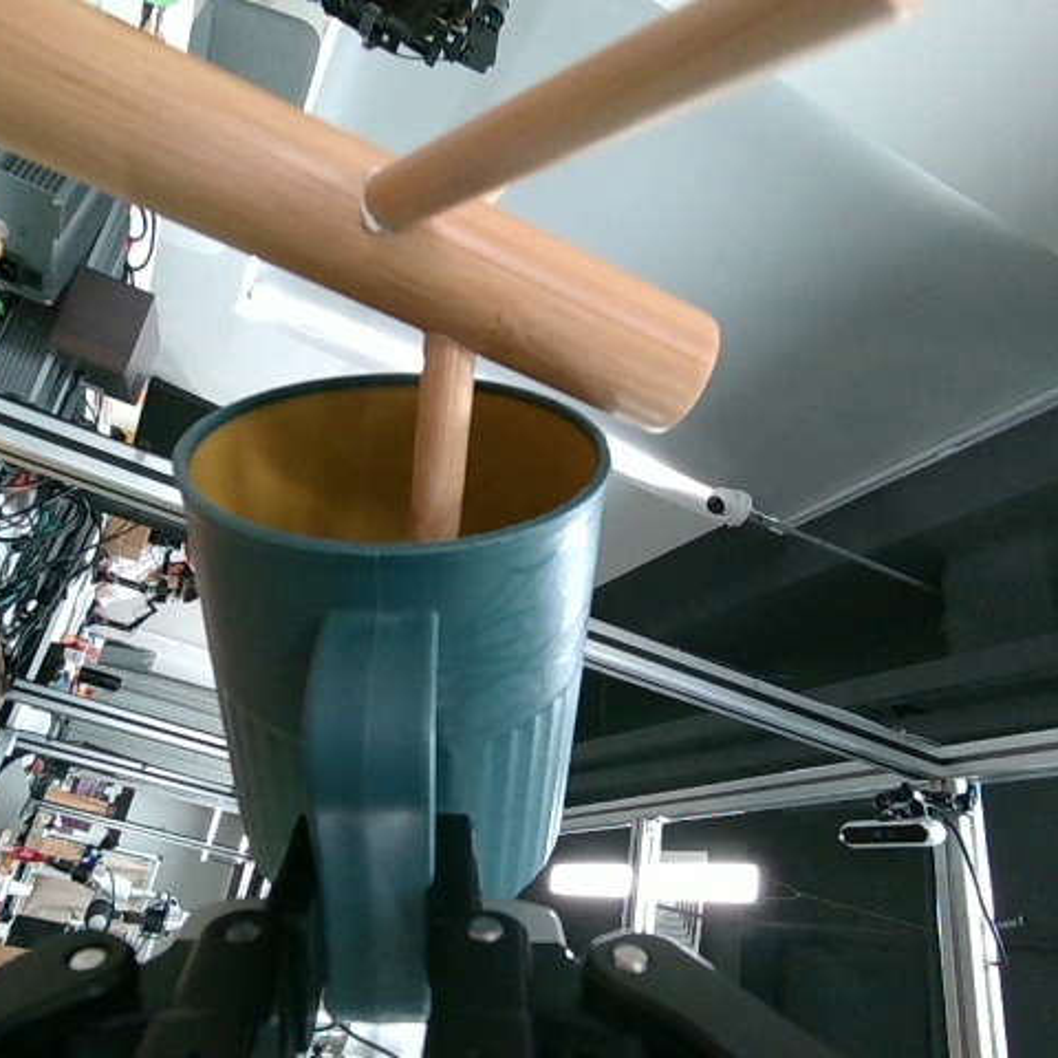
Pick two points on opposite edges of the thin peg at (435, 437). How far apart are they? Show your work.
Physical span ≈ 1.0 cm
Edge pixels: (414, 436), (469, 441)
Span in pixels = √((469 - 414)² + (441 - 436)²) = 55 px
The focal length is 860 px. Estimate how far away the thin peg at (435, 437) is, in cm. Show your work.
Depth = focal length × physical span / span in pixels = 860 × 1.0 / 55 = 15.6 cm
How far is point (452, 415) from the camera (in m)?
0.155
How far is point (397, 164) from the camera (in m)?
0.130
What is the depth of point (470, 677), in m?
0.135
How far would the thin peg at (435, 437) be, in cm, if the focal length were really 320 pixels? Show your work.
Depth = focal length × physical span / span in pixels = 320 × 1.0 / 55 = 5.8 cm
